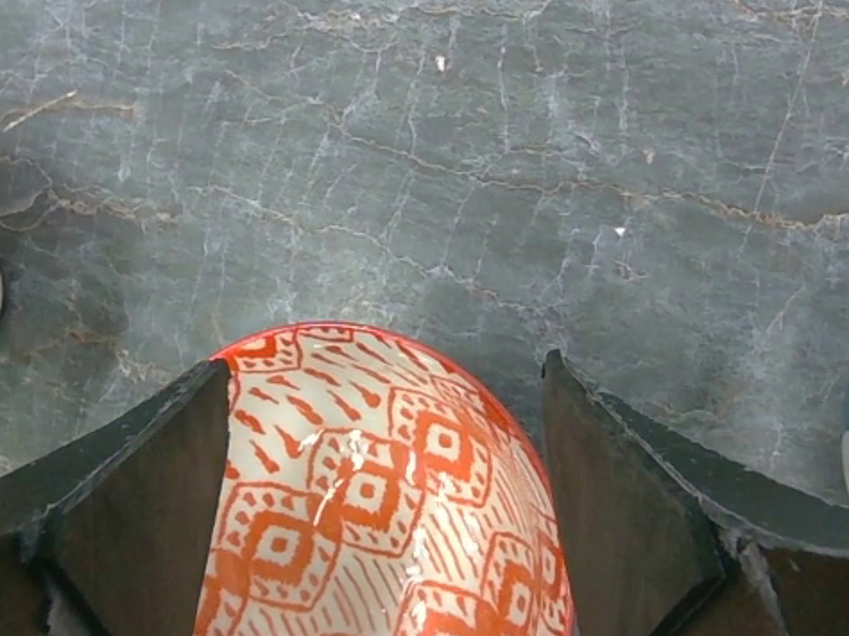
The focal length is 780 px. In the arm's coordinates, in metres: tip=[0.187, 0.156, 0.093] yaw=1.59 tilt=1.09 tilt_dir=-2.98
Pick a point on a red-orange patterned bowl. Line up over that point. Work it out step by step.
Red-orange patterned bowl: pixel (387, 608)
Spot straight below the gripper: (429, 386)
Gap right in the picture ≈ -0.021 m
Gap up in the picture ≈ -0.061 m
Picture right, in the arm's axes = (cos(yaw), sin(yaw)) = (cos(1.59), sin(1.59)) = (-0.019, 1.000)
Picture up, in the arm's axes = (-sin(yaw), cos(yaw)) = (-1.000, -0.019)
Move = gap right × picture right + gap up × picture up = -0.021 × (-0.019, 1.000) + (-0.061) × (-1.000, -0.019) = (0.061, -0.020) m
Target = tip + move = (0.187, 0.156) + (0.061, -0.020) = (0.248, 0.136) m
Distance to move = √(0.061² + (-0.020)²) = 0.064 m
Lined up already (within 0.02 m)? 0.064 ≥ 0.02, so no
